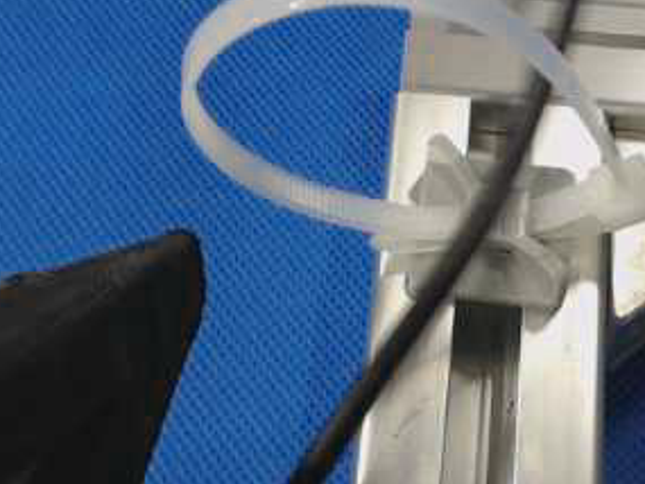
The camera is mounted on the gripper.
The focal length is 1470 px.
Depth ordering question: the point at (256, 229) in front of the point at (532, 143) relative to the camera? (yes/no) no
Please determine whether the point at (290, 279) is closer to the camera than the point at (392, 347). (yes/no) no
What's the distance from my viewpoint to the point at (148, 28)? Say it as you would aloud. twenty-four centimetres
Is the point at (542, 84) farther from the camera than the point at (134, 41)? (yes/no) no
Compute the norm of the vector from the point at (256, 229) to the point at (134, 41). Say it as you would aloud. four centimetres
